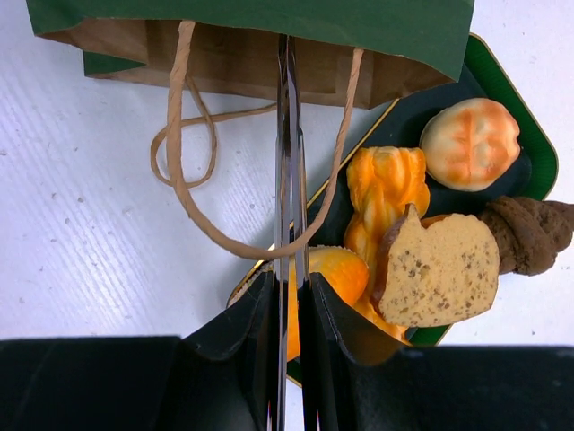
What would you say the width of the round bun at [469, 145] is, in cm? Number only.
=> 7.6
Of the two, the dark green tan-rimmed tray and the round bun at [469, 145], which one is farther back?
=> dark green tan-rimmed tray
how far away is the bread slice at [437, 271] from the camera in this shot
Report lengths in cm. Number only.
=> 26.0
